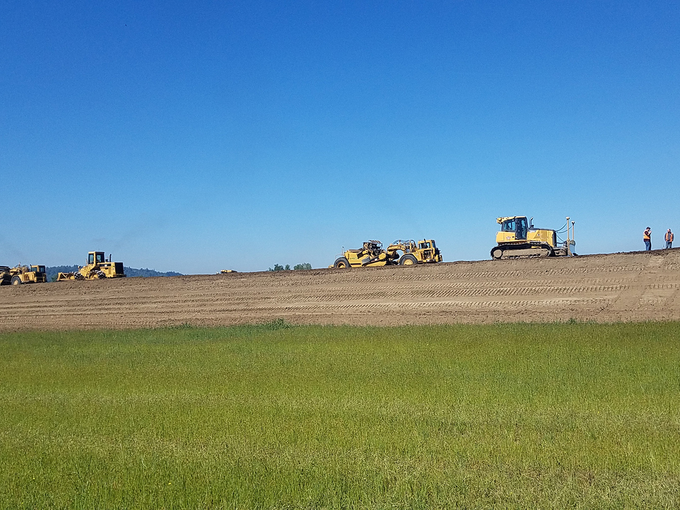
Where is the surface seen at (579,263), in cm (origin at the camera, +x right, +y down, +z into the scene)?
(1335, 48, 3802)

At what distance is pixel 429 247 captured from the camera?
2014 inches

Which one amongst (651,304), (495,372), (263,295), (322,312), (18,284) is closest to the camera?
(495,372)

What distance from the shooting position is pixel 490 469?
8906mm

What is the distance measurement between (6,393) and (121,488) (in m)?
8.62

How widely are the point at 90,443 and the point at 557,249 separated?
37.6 metres

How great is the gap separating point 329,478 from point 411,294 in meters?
30.3

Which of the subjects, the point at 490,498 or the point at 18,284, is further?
the point at 18,284

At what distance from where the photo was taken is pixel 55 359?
22.2 metres

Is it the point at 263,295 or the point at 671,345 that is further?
the point at 263,295

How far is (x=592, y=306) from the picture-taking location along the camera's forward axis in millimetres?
30609

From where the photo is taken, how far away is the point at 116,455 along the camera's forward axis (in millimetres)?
10522

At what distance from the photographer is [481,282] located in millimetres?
38683

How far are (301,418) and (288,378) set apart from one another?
14.1 ft

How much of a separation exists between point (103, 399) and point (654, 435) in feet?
35.6

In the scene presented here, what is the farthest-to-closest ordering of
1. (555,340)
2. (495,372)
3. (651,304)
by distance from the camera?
(651,304)
(555,340)
(495,372)

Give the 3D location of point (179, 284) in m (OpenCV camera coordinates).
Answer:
(-11.46, 2.14, 50.72)

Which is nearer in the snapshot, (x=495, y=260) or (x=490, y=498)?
(x=490, y=498)

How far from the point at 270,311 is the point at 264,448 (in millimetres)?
28805

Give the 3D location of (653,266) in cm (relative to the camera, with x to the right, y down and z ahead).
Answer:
(1619, 60, 3500)

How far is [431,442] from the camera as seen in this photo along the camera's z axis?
33.9 feet

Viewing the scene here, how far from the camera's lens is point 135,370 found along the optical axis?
19195mm

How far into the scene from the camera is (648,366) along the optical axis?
50.0 feet
